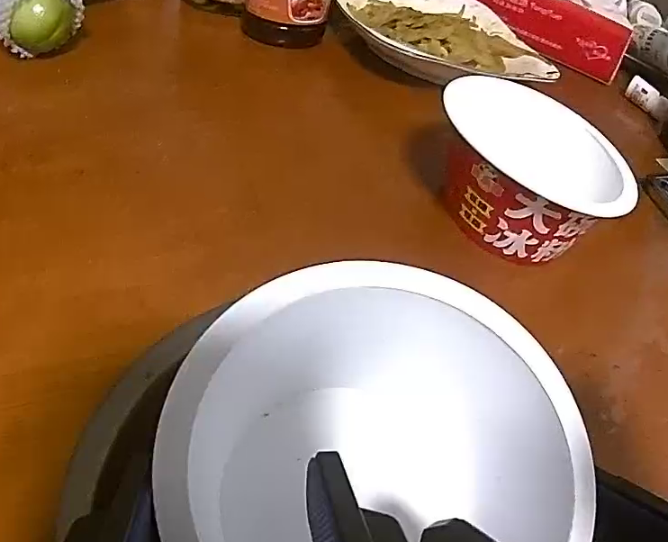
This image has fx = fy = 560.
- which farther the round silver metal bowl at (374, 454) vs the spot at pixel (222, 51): spot at pixel (222, 51)
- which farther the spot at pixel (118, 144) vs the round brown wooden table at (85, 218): spot at pixel (118, 144)
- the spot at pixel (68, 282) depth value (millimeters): 199
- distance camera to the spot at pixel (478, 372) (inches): 5.9
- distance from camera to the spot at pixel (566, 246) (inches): 10.3
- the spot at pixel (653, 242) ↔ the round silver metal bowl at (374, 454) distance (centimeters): 27.2
